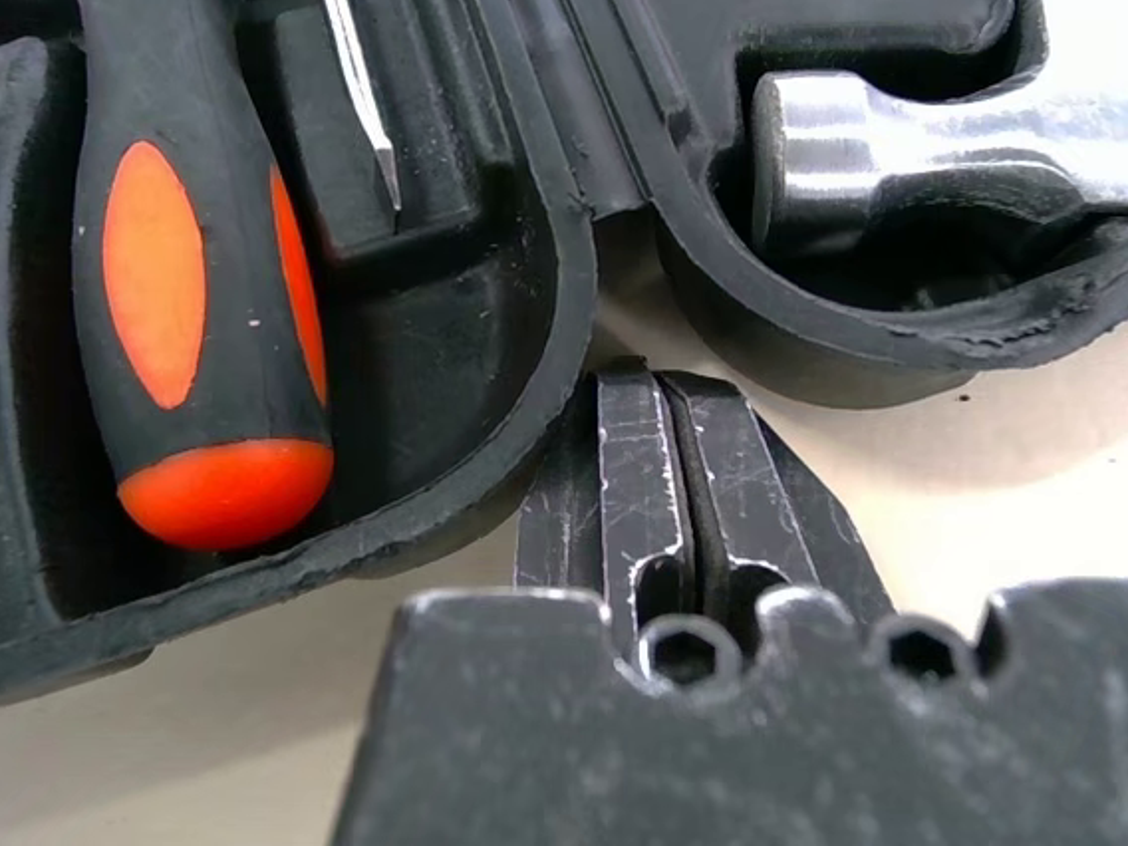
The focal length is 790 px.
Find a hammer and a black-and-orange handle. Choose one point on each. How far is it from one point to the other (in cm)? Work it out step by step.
Hammer: pixel (1117, 116), depth ≈ 9.3 cm
Black-and-orange handle: pixel (195, 304), depth ≈ 8.2 cm
Difference across the image ≈ 10.7 cm
Depth difference = 9.3 − 8.2 = 1.1 cm
Total distance = √(difference across the image² + depth difference²) = √(10.7² + 1.1²) = 10.8 cm
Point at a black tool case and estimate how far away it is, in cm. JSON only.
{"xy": [570, 50], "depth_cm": 10.2}
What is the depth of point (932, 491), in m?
0.10
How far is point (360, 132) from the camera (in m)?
0.10
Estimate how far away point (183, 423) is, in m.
0.08
